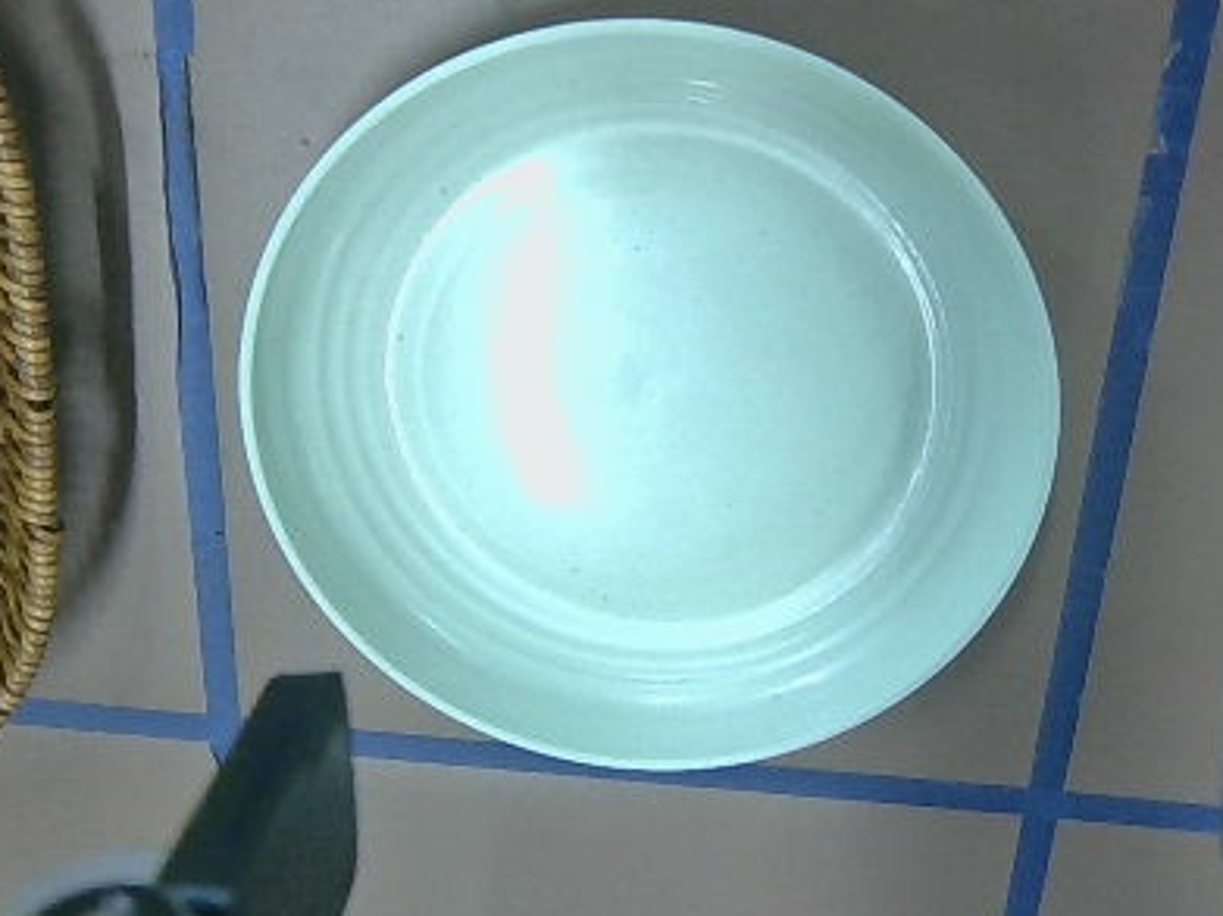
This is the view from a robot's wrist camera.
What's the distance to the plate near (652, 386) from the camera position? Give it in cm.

I'd say 36.6 cm.

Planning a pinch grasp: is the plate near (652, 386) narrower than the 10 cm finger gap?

No

